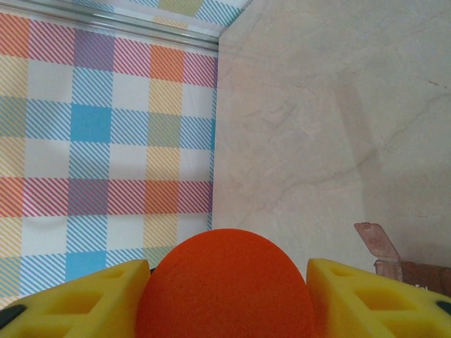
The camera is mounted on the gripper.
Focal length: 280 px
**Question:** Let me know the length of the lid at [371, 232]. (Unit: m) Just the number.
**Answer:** 0.041

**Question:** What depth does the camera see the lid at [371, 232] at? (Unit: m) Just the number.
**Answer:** 0.242

